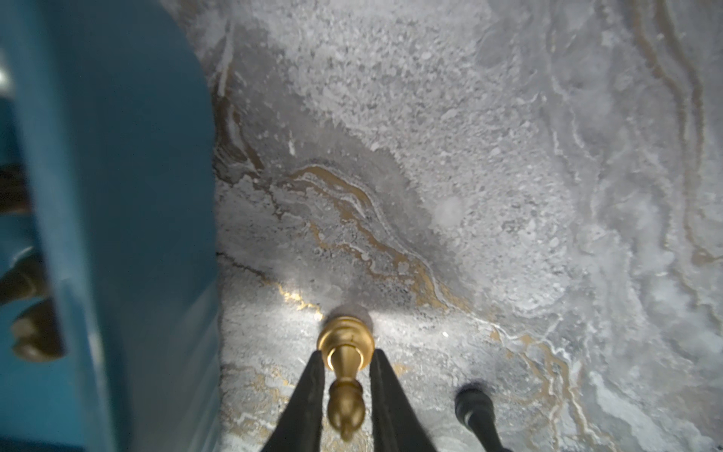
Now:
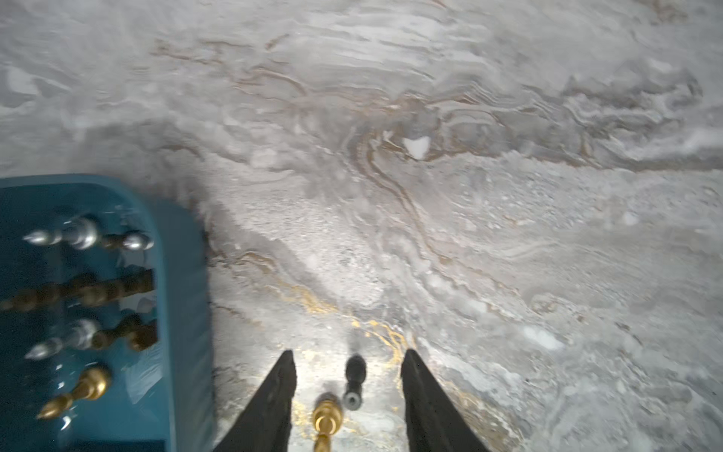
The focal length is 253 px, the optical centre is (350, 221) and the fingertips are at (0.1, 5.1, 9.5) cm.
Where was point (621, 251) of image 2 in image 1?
out of view
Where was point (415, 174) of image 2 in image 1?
out of view
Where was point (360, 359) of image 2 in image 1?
[482, 387]
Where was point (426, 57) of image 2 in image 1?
out of view
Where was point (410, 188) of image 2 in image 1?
[710, 93]
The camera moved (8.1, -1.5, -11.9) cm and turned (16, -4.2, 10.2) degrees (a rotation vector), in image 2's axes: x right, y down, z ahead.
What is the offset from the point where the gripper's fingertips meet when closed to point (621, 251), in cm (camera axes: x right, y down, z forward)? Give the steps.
In image 1: out of view, so can't triangulate
Depth by eye ~ 20.9 cm
Right of the camera ~ 22.5 cm
Down from the camera ~ 2.3 cm
From the fingertips = (right, down, depth) - fingertips = (22.5, 2.3, 20.9) - (0.1, 5.1, 9.5) = (22.4, -2.8, 11.4) cm
If I closed now, would that point be between the fingertips? no
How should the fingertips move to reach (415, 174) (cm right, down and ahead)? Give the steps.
In image 1: out of view, so can't triangulate
Depth by eye ~ 21.3 cm
Right of the camera ~ 5.5 cm
Down from the camera ~ -3.7 cm
From the fingertips = (right, down, depth) - fingertips = (5.5, -3.7, 21.3) - (0.1, 5.1, 9.5) = (5.4, -8.8, 11.8) cm
If I closed now, would that point be between the fingertips? no
